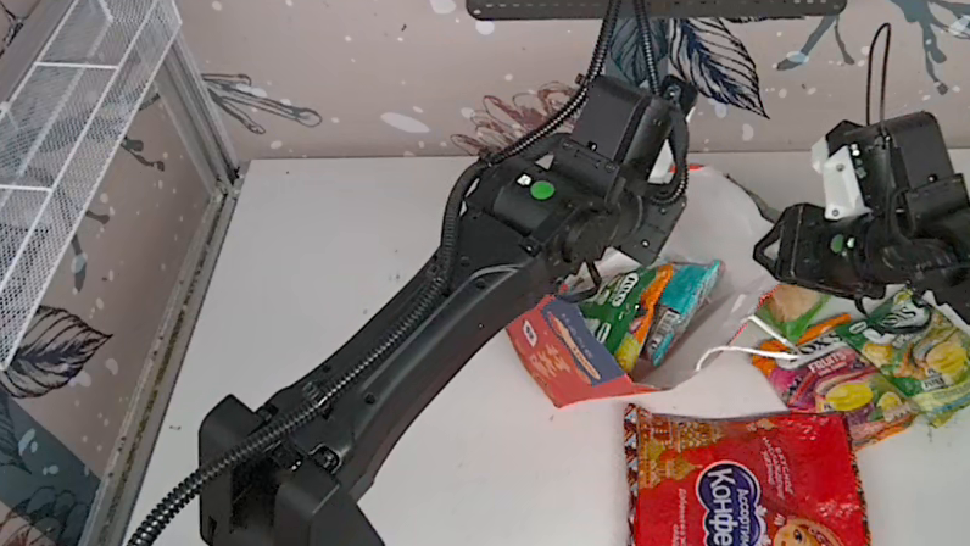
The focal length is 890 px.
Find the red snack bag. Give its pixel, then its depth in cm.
(754, 512), 85.3 cm
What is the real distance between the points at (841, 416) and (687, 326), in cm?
18.6
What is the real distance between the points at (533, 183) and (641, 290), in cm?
36.1
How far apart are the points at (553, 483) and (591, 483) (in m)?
0.044
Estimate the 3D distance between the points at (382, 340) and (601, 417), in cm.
50.6
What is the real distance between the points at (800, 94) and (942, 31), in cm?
19.3
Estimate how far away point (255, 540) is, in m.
0.496
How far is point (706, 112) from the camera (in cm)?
122.2
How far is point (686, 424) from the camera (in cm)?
93.6
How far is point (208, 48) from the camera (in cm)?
112.4
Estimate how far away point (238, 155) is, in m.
1.269
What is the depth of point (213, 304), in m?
1.102
